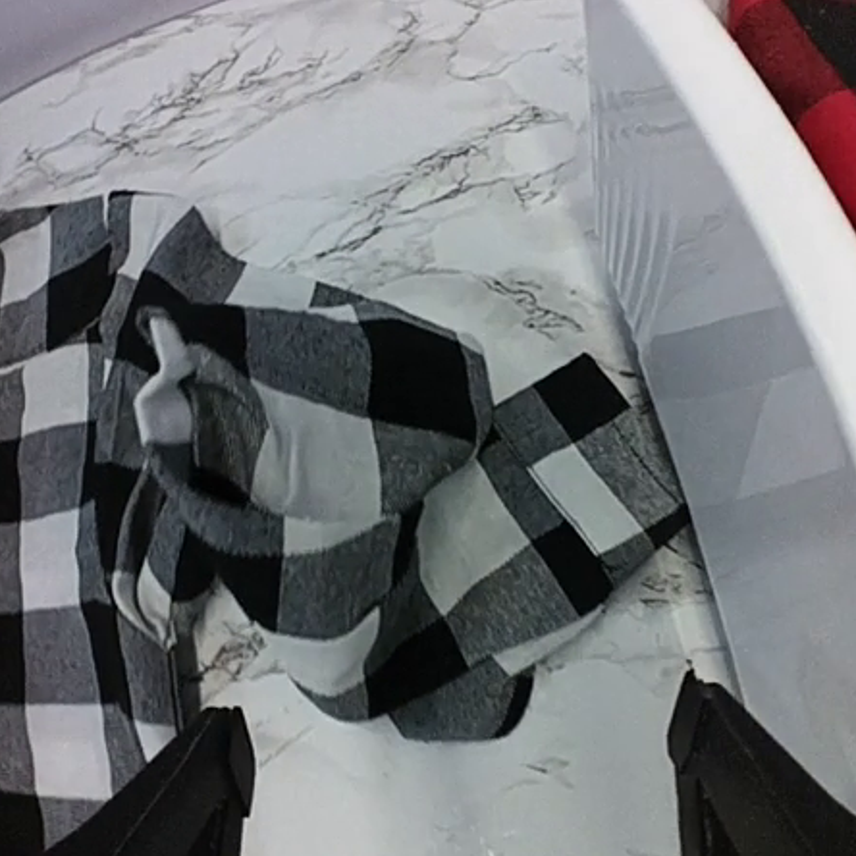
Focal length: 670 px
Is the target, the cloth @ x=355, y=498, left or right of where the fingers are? left
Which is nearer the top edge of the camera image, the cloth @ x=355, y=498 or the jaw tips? the cloth @ x=355, y=498
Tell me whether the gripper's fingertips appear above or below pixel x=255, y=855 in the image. above
